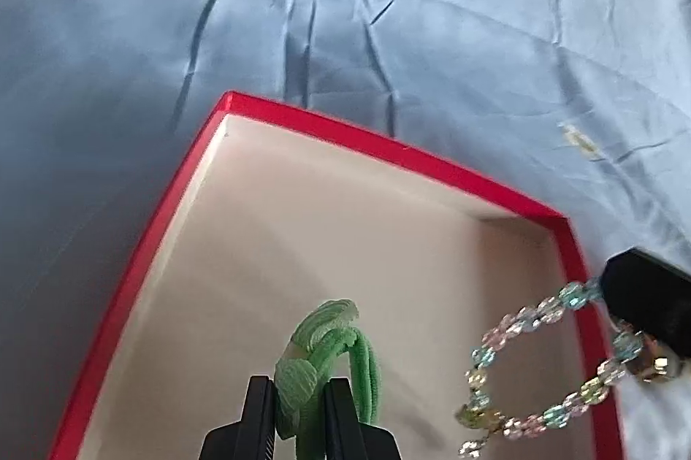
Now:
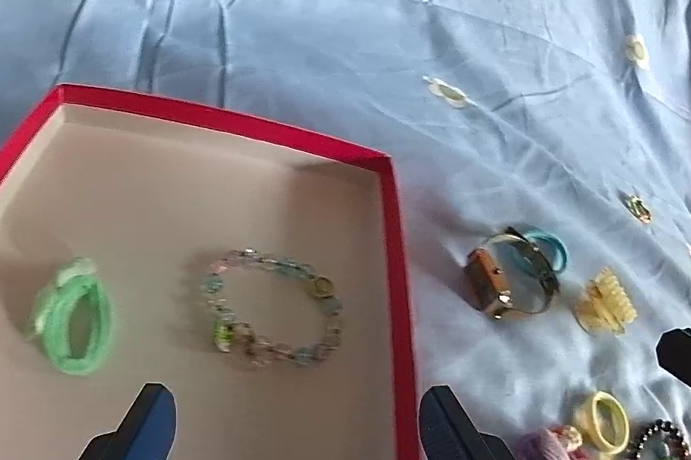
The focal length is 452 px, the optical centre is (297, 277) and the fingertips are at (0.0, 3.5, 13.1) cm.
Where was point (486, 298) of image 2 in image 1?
[641, 364]
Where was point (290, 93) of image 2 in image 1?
[460, 133]
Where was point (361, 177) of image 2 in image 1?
[535, 234]
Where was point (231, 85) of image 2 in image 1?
[400, 115]
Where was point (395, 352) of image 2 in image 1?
[595, 419]
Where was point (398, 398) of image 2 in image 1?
out of view
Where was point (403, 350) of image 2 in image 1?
[606, 417]
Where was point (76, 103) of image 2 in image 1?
[243, 115]
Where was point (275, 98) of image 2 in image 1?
[447, 136]
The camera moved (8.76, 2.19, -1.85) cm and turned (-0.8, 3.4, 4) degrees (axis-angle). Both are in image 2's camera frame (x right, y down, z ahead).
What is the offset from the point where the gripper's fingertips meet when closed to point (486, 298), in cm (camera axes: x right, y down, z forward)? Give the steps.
Match in image 1: (641, 364)
Lens distortion: too large to triangulate
Depth by eye ≈ 23.7 cm
Right of the camera ≈ 10.6 cm
Down from the camera ≈ 1.2 cm
From the fingertips = (right, down, depth) - fingertips = (10.6, 1.2, 23.7) - (0.0, 3.5, 13.1) = (10.6, -2.3, 10.6) cm
Between the fingers? no
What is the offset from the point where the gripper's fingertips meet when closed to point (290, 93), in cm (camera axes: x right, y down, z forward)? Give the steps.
Match in image 1: (460, 133)
Lens distortion: too large to triangulate
Depth by eye ≈ 29.3 cm
Right of the camera ≈ -0.5 cm
Down from the camera ≈ -12.7 cm
From the fingertips = (right, down, depth) - fingertips = (-0.5, -12.7, 29.3) - (0.0, 3.5, 13.1) = (-0.5, -16.2, 16.2) cm
Between the fingers? no
